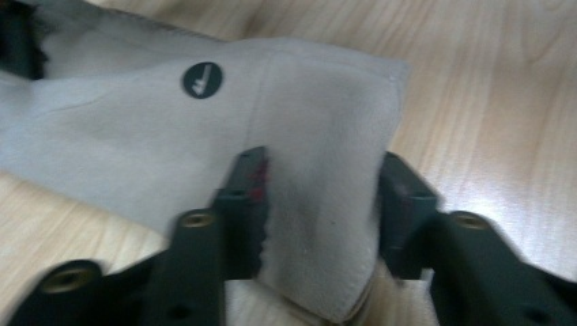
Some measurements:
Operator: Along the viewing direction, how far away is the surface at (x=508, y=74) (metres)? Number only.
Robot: 0.121
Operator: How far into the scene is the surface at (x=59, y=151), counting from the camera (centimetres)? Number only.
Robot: 13.4
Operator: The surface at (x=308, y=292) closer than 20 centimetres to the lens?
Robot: yep
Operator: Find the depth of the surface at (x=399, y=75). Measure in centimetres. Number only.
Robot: 11.3
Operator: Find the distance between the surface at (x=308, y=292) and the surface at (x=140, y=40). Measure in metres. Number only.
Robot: 0.140
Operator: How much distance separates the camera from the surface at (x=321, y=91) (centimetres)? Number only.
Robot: 11.0
